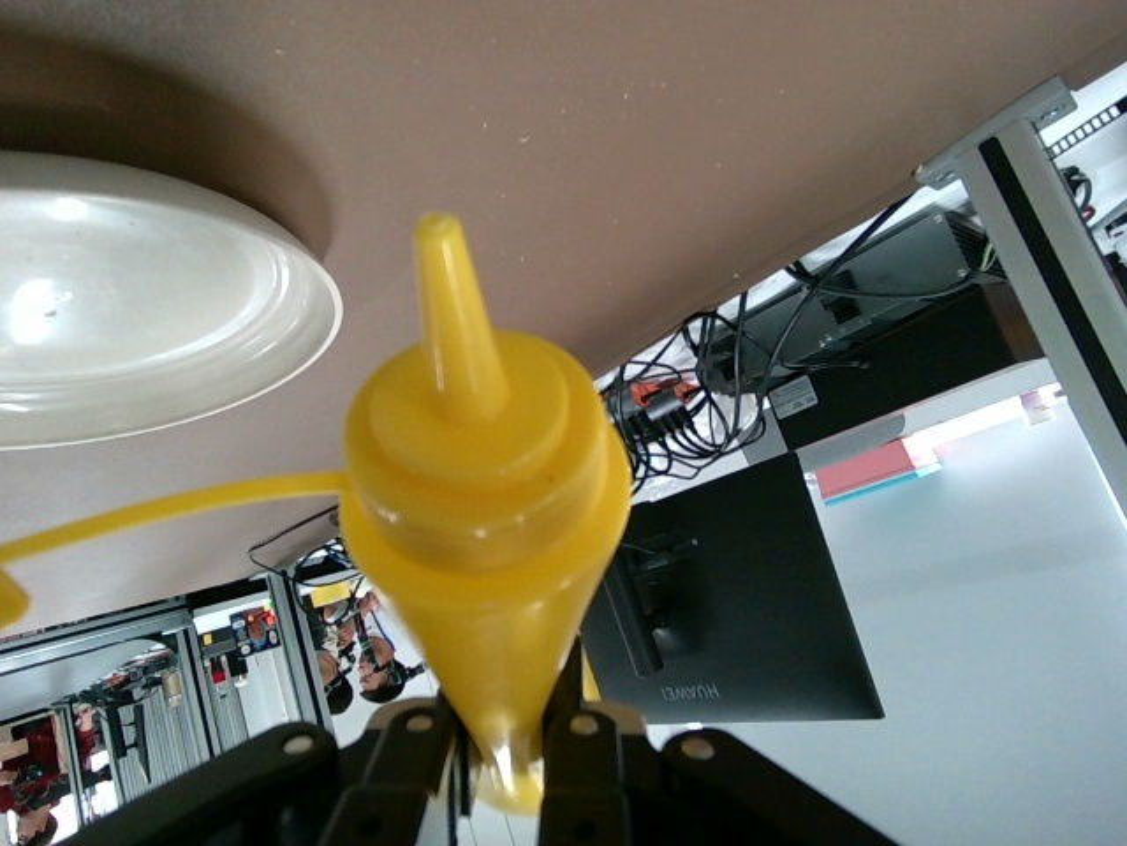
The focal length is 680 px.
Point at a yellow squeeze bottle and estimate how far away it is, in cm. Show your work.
Position in the image: (486, 497)
Opposite edges: (345, 472), (611, 554)
Size in the image = √((611 − 345)² + (554 − 472)²) = 278 px
True size ≈ 3.5 cm
Depth = focal length × true size ÷ size in the image = 680 × 3.5 ÷ 278 = 8.6 cm
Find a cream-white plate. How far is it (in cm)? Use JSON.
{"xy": [162, 304], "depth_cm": 28.4}
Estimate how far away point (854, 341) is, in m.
0.73
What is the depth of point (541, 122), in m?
0.27
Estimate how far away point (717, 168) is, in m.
0.34
